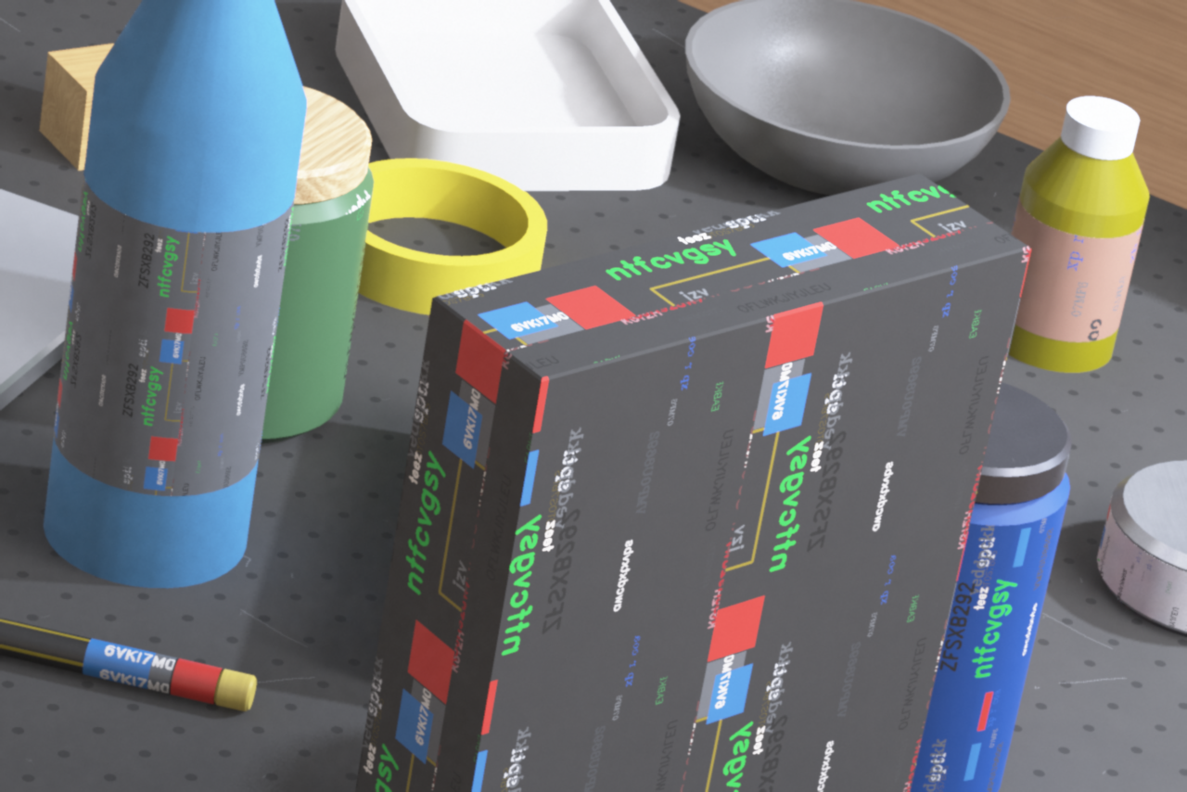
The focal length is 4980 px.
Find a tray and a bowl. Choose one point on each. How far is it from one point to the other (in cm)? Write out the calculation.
Tray: at (512, 89), depth ≈ 221.9 cm
Bowl: at (842, 92), depth ≈ 224.9 cm
Offset in the image plane ≈ 14.9 cm
Depth offset = 224.9 - 221.9 = 3.0 cm
Total distance = √(offset in the image plane² + depth offset²) = √(14.9² + 3.0²) = 15.2 cm
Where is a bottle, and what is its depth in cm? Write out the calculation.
Pixel: (1078, 238)
Edges: (1044, 369), (1106, 99)
Span in pixels = √((1106 - 1044)² + (369 - 99)²) = 277 px
Physical span ≈ 11.6 cm
Distance = focal length · physical span / span in pixels = 4980 · 11.6 / 277 = 208.5 cm
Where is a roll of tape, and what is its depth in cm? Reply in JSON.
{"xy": [453, 203], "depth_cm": 210.5}
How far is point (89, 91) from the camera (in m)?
2.080
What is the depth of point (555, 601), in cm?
150.7
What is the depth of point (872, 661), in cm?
162.7
